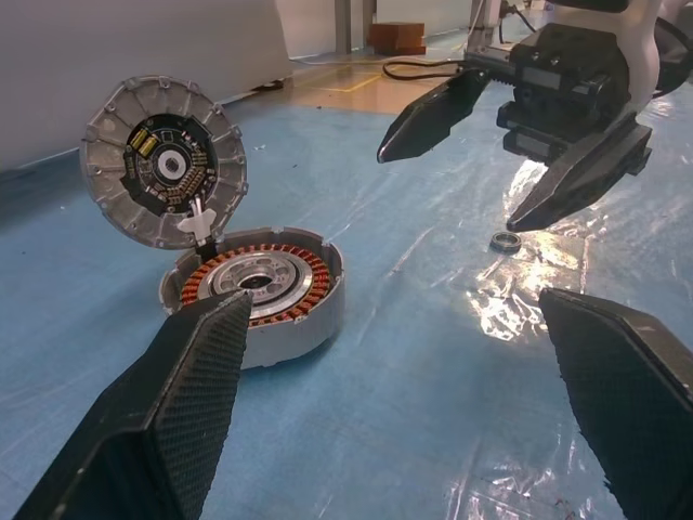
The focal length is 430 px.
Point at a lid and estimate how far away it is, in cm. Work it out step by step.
Location: (162, 154)
Opposite edges: (98, 110), (230, 214)
Apparent span = √((230 - 98)² + (214 - 110)²) = 168 px
Real span ≈ 8.6 cm
Depth = focal length × real span / apparent span = 430 × 8.6 / 168 = 22.0 cm
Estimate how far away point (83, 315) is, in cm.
26.4
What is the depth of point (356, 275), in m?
0.27
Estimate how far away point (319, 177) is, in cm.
41.5
